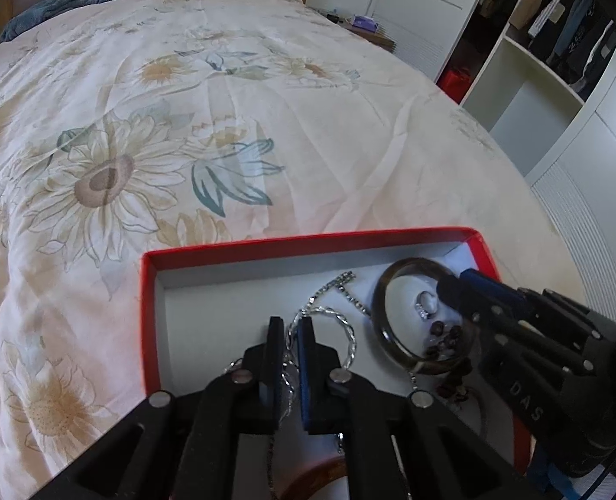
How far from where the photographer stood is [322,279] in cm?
14.6

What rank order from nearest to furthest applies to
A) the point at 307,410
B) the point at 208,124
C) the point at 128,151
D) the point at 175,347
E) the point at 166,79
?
the point at 307,410 < the point at 175,347 < the point at 128,151 < the point at 208,124 < the point at 166,79

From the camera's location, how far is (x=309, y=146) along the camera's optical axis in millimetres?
195

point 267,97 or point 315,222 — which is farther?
point 267,97

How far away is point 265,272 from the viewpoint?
13.0cm

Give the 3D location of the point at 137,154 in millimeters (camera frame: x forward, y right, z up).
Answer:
(156, -123, 71)

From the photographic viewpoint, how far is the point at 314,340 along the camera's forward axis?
9.8 centimetres

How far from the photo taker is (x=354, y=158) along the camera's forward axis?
7.90 inches

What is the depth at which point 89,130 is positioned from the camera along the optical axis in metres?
0.160

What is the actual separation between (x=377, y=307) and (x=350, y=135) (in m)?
0.153

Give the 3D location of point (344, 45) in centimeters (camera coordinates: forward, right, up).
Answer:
(43.6, 8.5, 43.0)

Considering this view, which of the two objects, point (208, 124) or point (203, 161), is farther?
point (208, 124)

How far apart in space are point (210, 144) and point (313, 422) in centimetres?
18.4

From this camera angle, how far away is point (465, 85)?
3.444 ft

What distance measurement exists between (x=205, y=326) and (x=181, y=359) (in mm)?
20

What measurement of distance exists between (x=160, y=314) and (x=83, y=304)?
56mm

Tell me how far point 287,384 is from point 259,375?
0.046 metres

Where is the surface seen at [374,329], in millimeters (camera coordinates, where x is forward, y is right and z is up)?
(138, 37, -43)

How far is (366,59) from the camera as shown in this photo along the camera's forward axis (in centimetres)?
39.9

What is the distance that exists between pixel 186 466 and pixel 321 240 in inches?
3.91

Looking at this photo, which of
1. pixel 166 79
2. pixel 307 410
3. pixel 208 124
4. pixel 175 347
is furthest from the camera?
pixel 166 79

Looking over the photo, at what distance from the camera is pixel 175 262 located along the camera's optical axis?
0.097 m

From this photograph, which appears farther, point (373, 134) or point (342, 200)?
point (373, 134)
